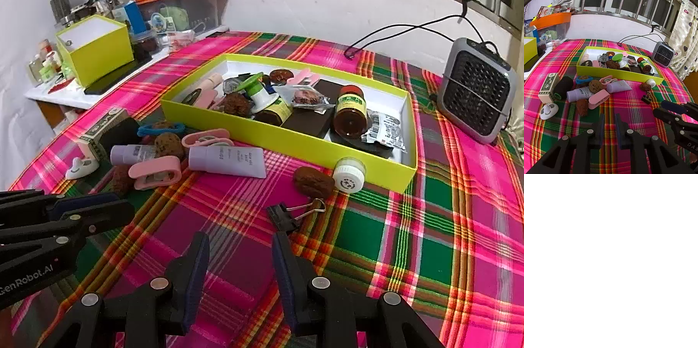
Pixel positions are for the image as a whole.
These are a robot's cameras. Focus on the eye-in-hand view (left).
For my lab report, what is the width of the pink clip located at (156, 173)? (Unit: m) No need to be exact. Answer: 0.03 m.
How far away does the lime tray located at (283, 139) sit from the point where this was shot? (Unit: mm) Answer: 212 mm.
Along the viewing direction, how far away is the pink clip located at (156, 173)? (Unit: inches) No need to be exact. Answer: 8 in.
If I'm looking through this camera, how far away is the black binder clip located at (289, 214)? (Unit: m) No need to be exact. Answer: 0.18 m.
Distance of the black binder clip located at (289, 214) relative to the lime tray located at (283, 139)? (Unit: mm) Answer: 72 mm.
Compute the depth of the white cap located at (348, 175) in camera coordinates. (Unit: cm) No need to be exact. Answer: 18 cm.
